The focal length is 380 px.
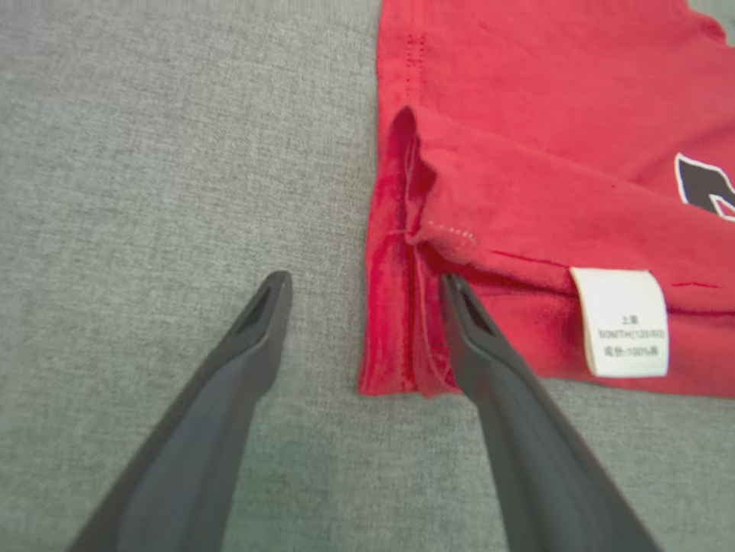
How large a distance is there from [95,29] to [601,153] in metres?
0.19

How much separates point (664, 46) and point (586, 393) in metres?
0.20

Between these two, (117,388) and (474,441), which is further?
(474,441)

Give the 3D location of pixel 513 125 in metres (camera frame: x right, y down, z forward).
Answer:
(0.058, -0.060, 0.148)

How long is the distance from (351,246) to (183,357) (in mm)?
57

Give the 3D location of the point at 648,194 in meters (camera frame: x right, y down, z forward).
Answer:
(0.103, -0.030, 0.137)

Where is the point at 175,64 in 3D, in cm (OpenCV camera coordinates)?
(-6.3, -7.0, 11.7)

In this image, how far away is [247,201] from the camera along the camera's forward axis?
0.11 metres

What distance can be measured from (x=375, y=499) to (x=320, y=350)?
0.04 metres

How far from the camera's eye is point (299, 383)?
105 millimetres

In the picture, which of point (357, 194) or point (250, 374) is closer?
point (250, 374)

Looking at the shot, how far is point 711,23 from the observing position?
0.21 metres

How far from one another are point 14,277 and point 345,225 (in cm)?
9.0

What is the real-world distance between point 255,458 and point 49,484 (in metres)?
0.05

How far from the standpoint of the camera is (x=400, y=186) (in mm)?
118

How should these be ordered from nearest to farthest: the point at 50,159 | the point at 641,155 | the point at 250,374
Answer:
the point at 250,374, the point at 50,159, the point at 641,155

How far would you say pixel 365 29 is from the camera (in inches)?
5.61

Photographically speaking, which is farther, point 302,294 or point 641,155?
point 641,155

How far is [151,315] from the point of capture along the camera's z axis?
0.10 meters

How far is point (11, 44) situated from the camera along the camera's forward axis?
105 mm

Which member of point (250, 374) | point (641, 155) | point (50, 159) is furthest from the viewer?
point (641, 155)

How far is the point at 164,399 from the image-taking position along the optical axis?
0.10 metres

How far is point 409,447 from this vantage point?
0.11m
